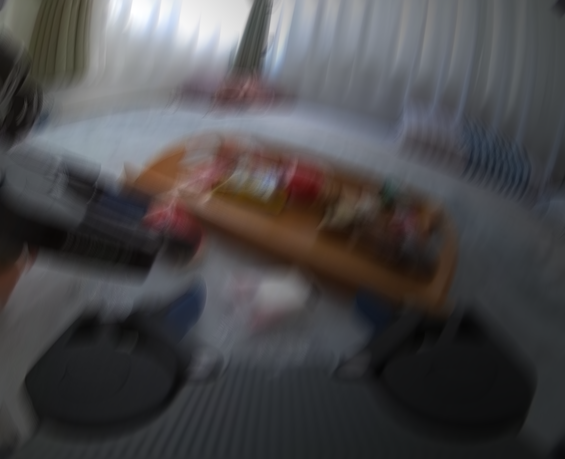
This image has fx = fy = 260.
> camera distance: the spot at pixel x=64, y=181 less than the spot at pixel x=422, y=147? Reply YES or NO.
YES.
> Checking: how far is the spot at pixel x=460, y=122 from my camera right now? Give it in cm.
Roughly 106.7 centimeters.
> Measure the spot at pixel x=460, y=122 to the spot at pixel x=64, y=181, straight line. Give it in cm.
Roughly 152.4 centimeters.
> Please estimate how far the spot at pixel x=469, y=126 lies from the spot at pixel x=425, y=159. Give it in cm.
Roughly 56.8 centimeters.
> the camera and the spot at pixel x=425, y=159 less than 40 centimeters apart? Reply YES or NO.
NO.
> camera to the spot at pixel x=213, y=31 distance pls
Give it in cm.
Roughly 117.9 centimeters.
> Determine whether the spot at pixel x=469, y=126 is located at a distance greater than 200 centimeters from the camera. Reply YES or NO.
NO.
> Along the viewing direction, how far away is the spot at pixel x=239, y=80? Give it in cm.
Roughly 127.2 centimeters.
